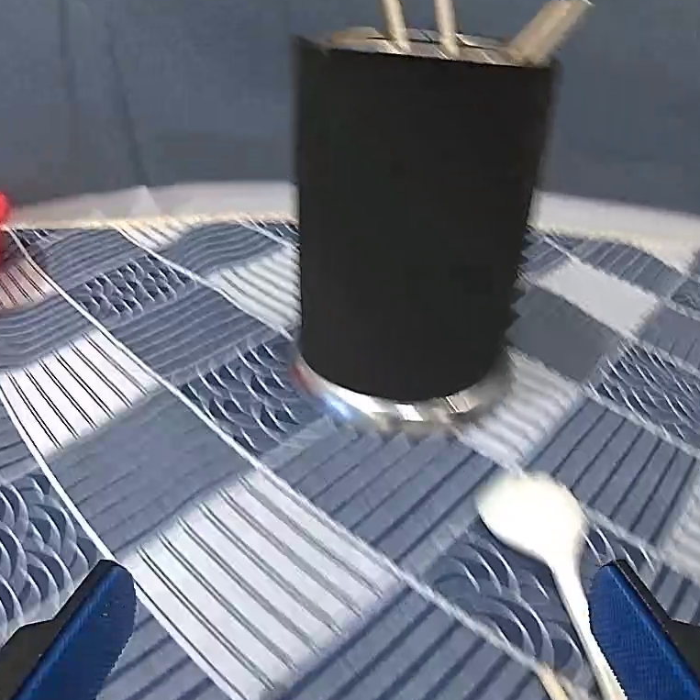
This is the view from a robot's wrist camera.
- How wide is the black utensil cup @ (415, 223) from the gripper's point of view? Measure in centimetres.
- approximately 9.2 centimetres
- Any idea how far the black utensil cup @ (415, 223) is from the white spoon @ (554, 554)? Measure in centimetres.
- approximately 13.1 centimetres
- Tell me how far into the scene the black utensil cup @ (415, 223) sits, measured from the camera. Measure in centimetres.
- approximately 19.5 centimetres
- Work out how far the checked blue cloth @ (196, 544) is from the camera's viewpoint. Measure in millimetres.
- approximately 204 millimetres
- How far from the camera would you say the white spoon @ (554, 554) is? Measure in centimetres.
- approximately 19.4 centimetres
